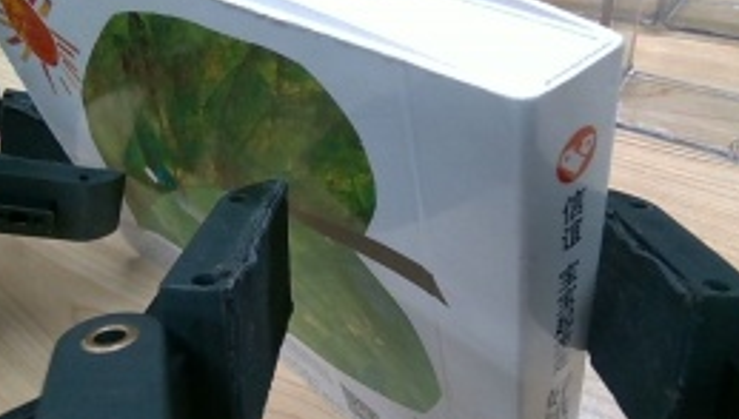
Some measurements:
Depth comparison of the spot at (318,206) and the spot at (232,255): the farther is the spot at (318,206).
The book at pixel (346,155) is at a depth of 8.7 cm.
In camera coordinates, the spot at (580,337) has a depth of 9.3 cm.
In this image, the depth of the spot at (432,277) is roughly 8.8 cm.
